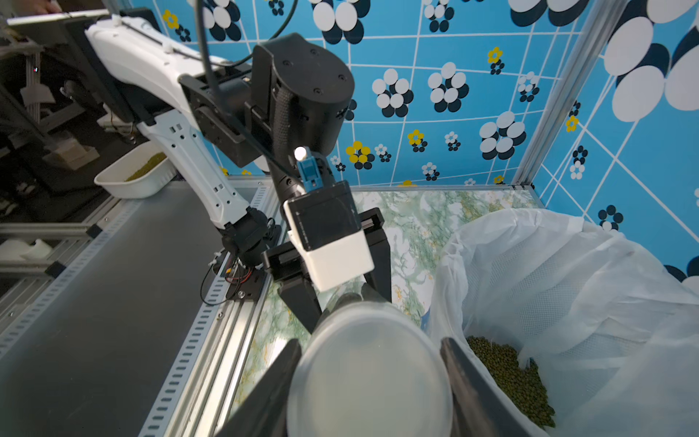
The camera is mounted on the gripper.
You're trying to reach the white bag at <547, 284>. Move left or right?
Right

What forward distance along the gripper's pointing direction separates the fingertips from the white bag at <547, 284> (inches)?
About 8.0 in

